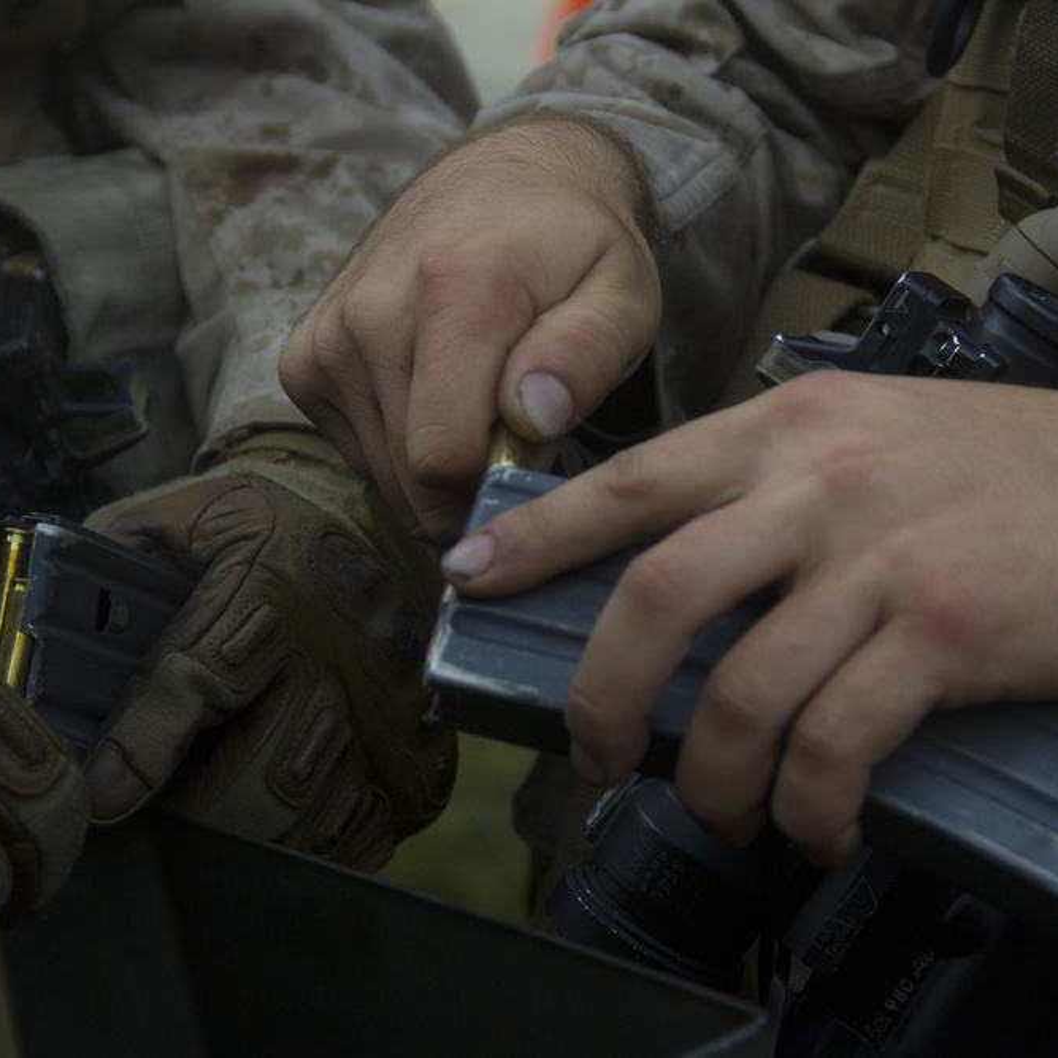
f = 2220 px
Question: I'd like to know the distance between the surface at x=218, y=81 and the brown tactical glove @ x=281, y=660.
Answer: 13.5 in

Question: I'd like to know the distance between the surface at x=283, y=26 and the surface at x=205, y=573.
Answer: 12.3 in

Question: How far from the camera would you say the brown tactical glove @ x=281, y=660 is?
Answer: 26.0 in

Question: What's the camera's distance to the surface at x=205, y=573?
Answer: 26.8 in

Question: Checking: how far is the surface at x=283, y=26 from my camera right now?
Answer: 35.5 in

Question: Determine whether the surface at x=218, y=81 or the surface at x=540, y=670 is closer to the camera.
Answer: the surface at x=540, y=670

